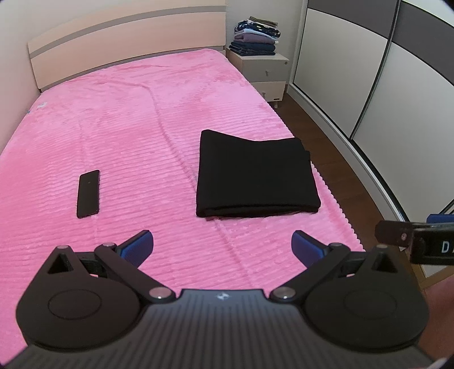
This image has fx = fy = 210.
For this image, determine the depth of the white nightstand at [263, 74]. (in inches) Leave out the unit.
55.0
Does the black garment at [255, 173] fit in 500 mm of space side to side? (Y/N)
Y.
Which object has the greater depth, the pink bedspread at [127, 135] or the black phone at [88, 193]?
pink bedspread
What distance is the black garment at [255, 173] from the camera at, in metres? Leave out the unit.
0.576
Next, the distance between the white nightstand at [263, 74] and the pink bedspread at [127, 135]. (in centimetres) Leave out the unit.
113.0
